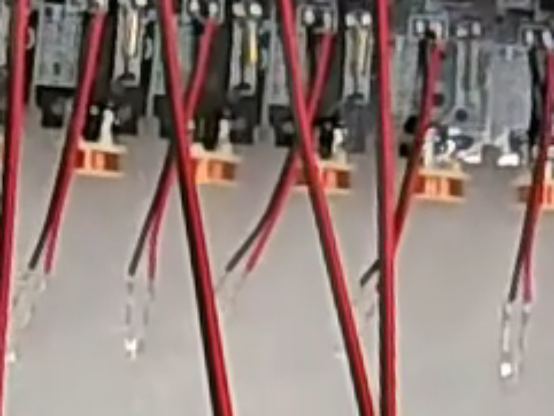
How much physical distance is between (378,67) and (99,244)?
0.148 ft

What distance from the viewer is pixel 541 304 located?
20.3 centimetres

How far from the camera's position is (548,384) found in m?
0.203

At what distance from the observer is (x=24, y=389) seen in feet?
0.632

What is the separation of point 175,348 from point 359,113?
41 mm

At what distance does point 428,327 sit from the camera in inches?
8.01

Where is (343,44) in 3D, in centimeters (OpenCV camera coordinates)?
(0.9, -2.3, 19.4)

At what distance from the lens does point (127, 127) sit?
7.52 inches

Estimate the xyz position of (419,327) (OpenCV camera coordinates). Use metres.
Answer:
(0.020, 0.017, 0.203)

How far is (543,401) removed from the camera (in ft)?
0.667

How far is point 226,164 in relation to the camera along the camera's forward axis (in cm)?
19.0

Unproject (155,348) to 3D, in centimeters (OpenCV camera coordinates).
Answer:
(-1.7, 1.9, 19.5)

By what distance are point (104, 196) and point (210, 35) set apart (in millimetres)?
26

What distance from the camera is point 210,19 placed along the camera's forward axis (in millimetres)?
192

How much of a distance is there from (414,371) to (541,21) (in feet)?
0.173

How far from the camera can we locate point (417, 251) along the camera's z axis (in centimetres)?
20.2
